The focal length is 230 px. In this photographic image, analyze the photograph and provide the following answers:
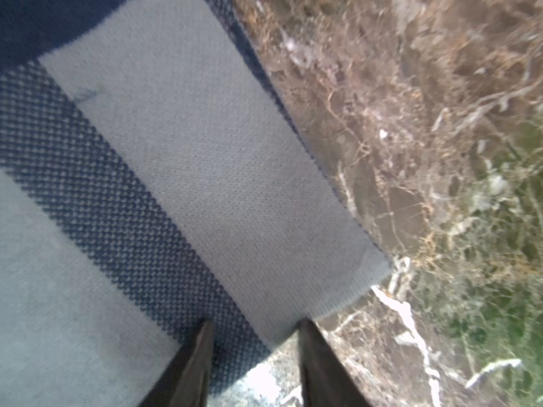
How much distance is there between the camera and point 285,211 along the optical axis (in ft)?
0.36

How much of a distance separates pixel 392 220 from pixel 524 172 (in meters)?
0.09

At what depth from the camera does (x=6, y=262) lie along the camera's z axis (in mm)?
77

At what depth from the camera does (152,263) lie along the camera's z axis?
0.10 m

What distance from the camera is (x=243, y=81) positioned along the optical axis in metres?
0.10

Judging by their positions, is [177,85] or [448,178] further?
[448,178]

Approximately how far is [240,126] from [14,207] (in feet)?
0.29

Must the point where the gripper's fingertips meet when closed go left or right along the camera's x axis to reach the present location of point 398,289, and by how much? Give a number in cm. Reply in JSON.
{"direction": "right", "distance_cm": 7.7}

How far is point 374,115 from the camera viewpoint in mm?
119

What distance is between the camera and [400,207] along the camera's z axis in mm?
127

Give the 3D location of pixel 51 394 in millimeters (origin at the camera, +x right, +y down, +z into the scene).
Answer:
(-87, 71, 84)

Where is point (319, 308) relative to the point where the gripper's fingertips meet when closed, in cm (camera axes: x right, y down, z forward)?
(3.0, 0.0, 2.3)

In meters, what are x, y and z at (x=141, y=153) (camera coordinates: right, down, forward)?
(-0.053, -0.019, 0.089)

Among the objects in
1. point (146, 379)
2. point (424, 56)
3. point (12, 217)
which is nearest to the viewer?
point (12, 217)

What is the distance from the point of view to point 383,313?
13.3cm

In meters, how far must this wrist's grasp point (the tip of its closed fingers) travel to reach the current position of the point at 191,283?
0.04

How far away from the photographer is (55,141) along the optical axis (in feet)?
0.26

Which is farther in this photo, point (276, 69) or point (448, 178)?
point (448, 178)

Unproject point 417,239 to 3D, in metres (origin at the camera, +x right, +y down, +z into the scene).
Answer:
(0.080, 0.019, 0.132)

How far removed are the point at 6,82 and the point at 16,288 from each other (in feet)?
0.23

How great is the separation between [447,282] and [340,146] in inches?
3.92

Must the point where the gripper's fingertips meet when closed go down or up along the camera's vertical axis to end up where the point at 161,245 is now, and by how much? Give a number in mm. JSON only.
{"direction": "up", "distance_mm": 33}

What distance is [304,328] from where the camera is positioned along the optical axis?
0.09 m

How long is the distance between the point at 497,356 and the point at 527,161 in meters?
0.12

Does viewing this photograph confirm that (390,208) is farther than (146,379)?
Yes

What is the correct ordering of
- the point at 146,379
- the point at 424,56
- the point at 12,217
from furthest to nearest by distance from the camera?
the point at 424,56
the point at 146,379
the point at 12,217

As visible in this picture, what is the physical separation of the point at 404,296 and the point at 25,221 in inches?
7.08
